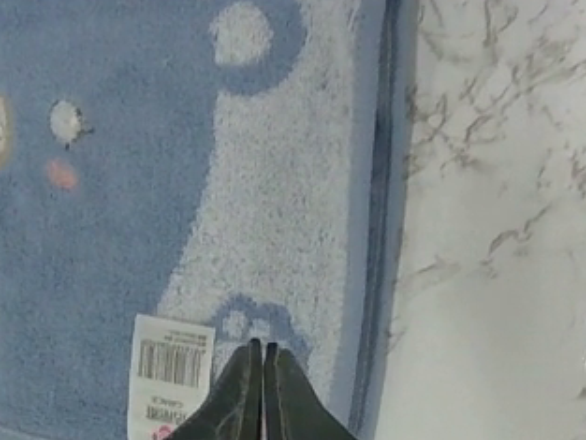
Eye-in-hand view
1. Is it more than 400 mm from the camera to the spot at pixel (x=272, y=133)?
no
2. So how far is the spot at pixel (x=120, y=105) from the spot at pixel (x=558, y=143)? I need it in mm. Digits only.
140
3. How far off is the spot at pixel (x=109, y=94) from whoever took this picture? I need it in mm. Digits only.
250
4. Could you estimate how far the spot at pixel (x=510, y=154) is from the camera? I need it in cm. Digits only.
21.2
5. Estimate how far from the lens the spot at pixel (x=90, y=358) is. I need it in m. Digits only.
0.260
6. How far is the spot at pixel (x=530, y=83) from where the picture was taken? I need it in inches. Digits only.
8.2
